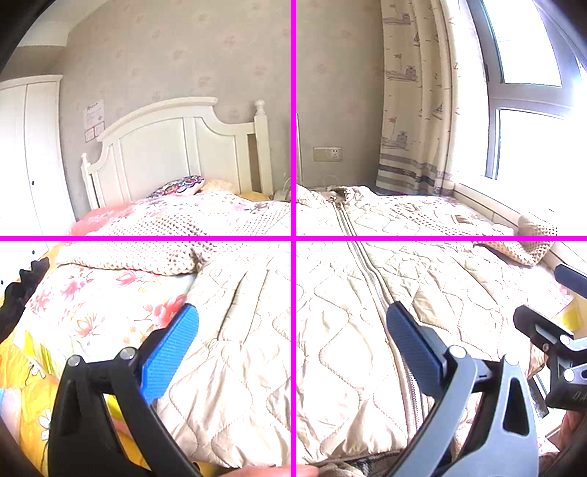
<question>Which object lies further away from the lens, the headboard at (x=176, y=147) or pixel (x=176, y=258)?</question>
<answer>The headboard at (x=176, y=147).</answer>
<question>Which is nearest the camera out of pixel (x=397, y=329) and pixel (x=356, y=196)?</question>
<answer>Pixel (x=397, y=329).</answer>
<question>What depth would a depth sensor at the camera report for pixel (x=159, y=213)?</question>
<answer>About 0.512 metres.</answer>
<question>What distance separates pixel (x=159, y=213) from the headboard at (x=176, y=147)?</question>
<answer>About 0.934 metres.</answer>
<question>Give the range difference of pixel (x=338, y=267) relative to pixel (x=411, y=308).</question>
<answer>About 0.092 metres.</answer>
